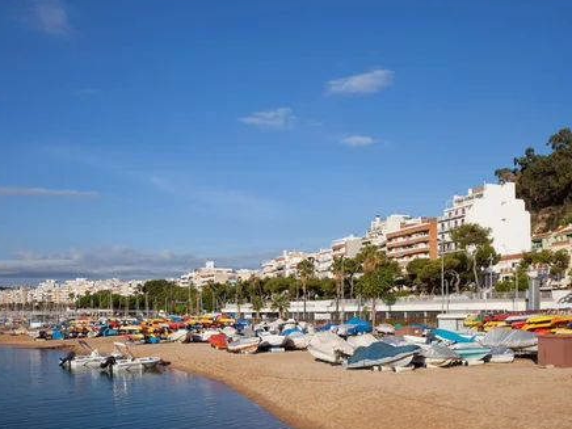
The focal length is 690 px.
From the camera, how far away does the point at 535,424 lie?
21.5 metres

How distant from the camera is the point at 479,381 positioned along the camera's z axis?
102 ft

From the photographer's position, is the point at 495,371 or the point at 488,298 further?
the point at 488,298

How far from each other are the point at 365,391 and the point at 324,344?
14.2 metres

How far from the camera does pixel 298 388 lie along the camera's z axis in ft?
116

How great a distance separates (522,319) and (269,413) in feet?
87.3

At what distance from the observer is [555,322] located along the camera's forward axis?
44.8m

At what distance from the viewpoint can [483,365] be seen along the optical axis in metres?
38.2

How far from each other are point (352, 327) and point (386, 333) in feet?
12.5

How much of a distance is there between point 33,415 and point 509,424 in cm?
2282

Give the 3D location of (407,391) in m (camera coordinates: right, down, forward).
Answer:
(5.14, 7.50, 29.48)

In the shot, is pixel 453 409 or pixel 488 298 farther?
pixel 488 298

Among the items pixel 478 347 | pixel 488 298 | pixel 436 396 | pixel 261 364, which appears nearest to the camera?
pixel 436 396

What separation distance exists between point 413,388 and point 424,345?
35.0 ft

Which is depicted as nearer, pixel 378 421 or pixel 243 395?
pixel 378 421

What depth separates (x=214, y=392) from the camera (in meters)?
39.2

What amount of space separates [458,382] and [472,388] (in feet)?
7.10

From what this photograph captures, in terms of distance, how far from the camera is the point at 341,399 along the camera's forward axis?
30.2 m

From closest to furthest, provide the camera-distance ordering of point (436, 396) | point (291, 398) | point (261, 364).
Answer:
point (436, 396) → point (291, 398) → point (261, 364)

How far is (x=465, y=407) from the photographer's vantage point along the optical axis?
82.6 ft

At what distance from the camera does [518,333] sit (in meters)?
41.0

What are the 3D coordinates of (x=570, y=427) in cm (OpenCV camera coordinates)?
(838, 627, 2064)

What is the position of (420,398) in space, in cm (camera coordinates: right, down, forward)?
(535, 732, 2775)
